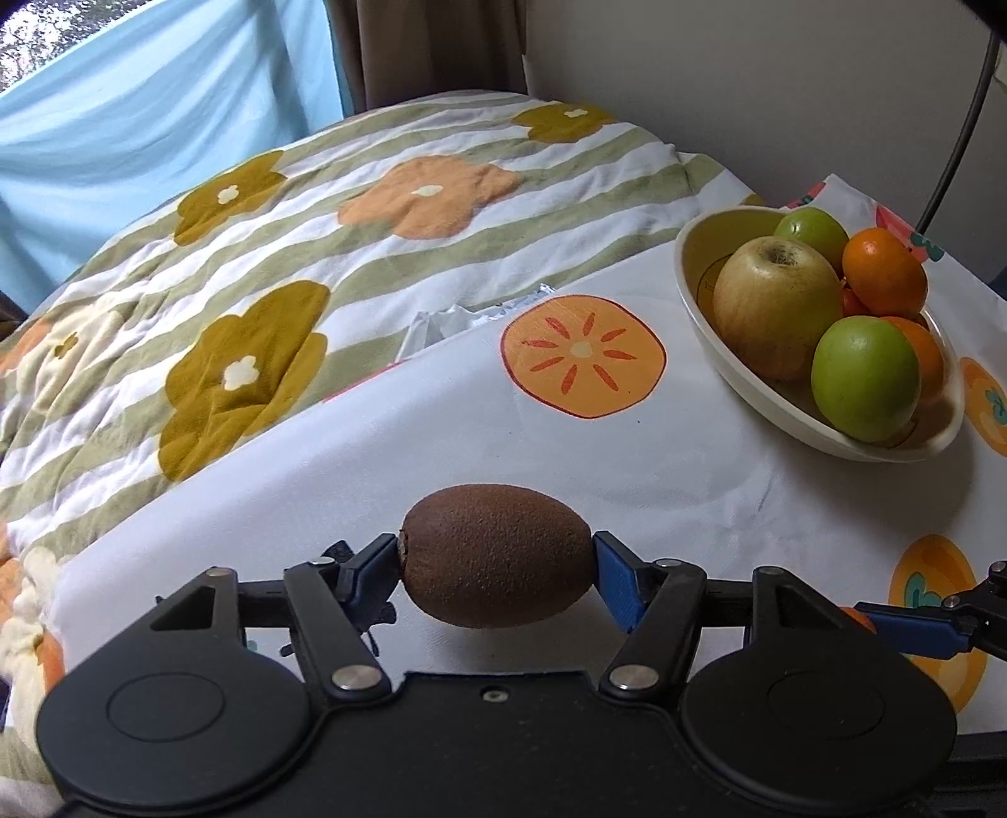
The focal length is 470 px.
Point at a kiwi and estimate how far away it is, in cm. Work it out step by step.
Pixel: (488, 555)
Opposite edges: (402, 561), (593, 548)
Span in pixels = √((593 − 402)² + (561 − 548)²) = 191 px
Real span ≈ 5.6 cm
Distance from the camera = focal length × real span ÷ span in pixels = 470 × 5.6 ÷ 191 = 13.8 cm
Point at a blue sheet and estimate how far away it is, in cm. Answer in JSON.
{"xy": [201, 106], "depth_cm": 84.5}
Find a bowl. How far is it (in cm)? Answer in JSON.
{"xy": [711, 236], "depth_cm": 24.9}
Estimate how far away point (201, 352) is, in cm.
53.0
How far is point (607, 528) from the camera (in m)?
0.184
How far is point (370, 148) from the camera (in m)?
0.785
